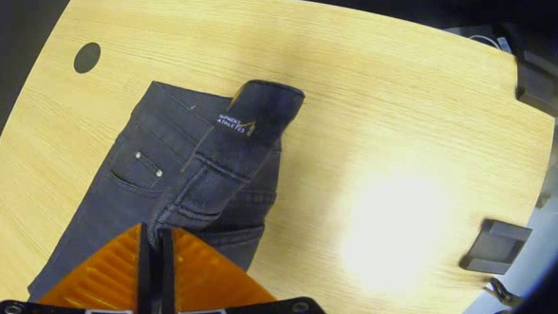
Let me know the depth of point x=301, y=51.
Answer: ~309 mm
Let me know the depth of point x=344, y=127.
Answer: ~290 mm
Let me know the depth of point x=31, y=264.
Answer: ~306 mm
Let me know the depth of point x=269, y=261.
Answer: ~275 mm
